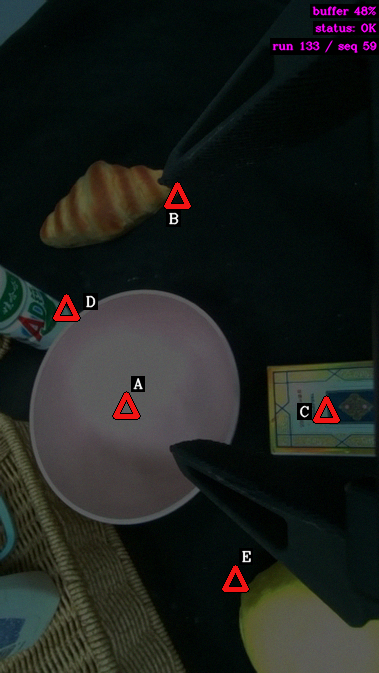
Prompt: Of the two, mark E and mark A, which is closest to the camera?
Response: mark E

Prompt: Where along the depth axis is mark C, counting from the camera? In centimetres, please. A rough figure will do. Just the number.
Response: 22

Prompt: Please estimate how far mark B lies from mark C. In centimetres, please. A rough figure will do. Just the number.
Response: 25

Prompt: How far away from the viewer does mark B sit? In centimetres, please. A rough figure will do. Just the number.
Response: 34

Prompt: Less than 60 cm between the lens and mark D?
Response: Yes.

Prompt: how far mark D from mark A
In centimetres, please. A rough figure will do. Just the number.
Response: 13

